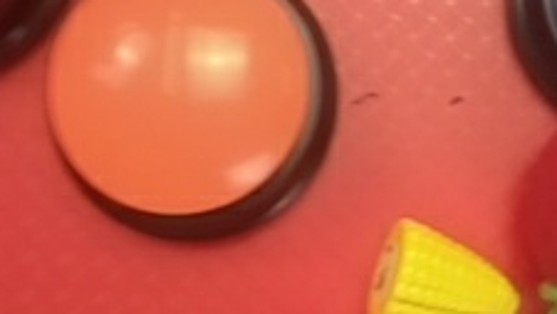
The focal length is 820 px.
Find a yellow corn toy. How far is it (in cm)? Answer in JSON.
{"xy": [434, 285], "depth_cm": 23.0}
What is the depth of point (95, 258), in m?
0.25
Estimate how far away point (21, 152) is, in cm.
24.9
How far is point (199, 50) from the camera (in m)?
0.22
